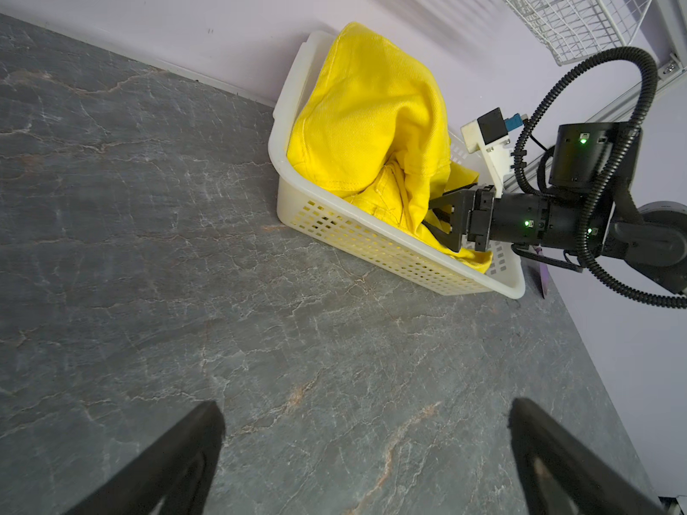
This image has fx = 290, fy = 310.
From where the picture was taken, the white slotted plastic basket at (366, 241) is about 0.318 m away.
Along the optical axis, the spot at (502, 21) lies beyond the spot at (434, 121) by 0.133 m.
The scene depth at the trousers at (361, 120) is 0.300 m.
The spot at (469, 34) is at a depth of 0.444 m.
The depth of the spot at (463, 257) is 0.357 m.
In camera coordinates, the spot at (438, 415) has a depth of 0.340 m.
